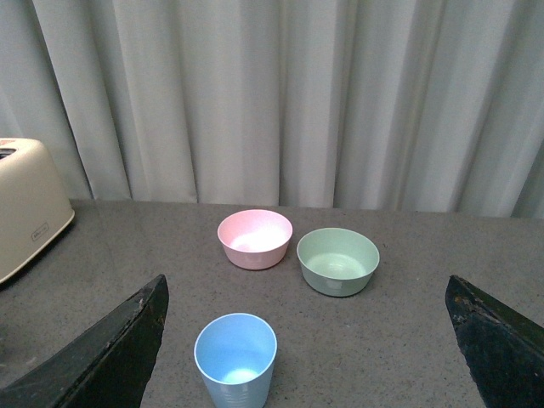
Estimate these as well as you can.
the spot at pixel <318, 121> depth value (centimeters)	62
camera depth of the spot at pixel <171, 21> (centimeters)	55
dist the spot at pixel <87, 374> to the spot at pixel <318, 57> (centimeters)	58
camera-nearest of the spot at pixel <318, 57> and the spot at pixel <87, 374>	spot at pixel <87, 374>
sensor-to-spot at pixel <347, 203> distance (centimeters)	73
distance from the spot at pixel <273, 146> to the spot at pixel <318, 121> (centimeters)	10
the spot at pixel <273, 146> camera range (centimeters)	65
